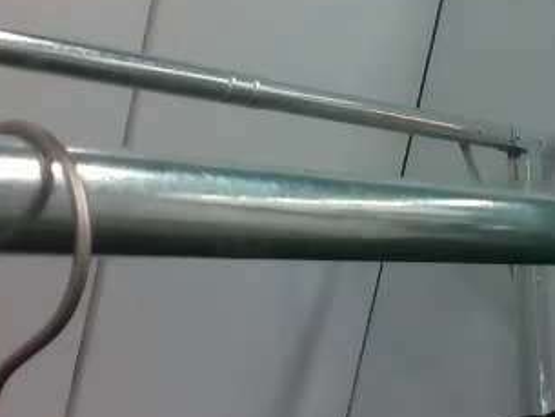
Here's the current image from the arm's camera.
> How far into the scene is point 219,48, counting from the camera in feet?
3.5ft
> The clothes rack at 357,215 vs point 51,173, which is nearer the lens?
Point 51,173
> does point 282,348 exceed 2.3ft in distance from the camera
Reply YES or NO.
YES
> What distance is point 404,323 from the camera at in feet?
4.3ft
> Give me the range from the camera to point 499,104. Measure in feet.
4.1ft
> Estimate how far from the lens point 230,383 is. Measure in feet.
3.9ft
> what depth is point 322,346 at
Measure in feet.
4.2ft
